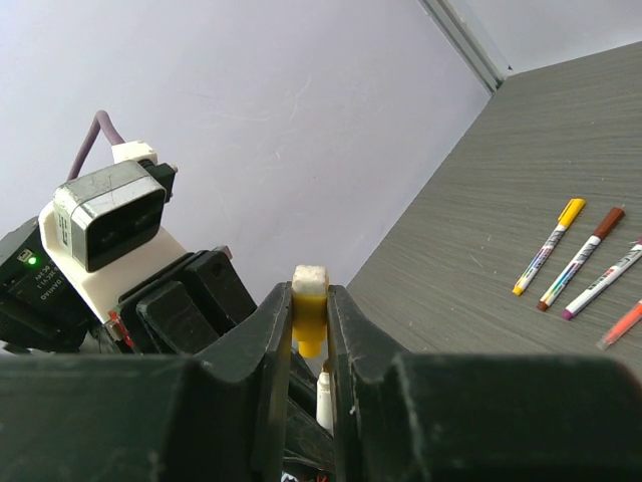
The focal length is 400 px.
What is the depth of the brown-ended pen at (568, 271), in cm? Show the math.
Actual span ≈ 13.9 cm
Endpoints: (539, 308), (620, 209)
Span in the image = √((620 − 539)² + (308 − 209)²) = 128 px
Depth = focal length × actual span ÷ span in the image = 400 × 13.9 ÷ 128 = 43.4 cm
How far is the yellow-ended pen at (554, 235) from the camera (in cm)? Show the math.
Actual span ≈ 14.0 cm
Endpoints: (514, 293), (580, 199)
Span in the image = √((580 − 514)² + (293 − 199)²) = 115 px
Depth = focal length × actual span ÷ span in the image = 400 × 14.0 ÷ 115 = 48.7 cm
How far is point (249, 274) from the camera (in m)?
0.774
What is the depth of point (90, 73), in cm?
62.1
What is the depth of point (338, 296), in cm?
12.7
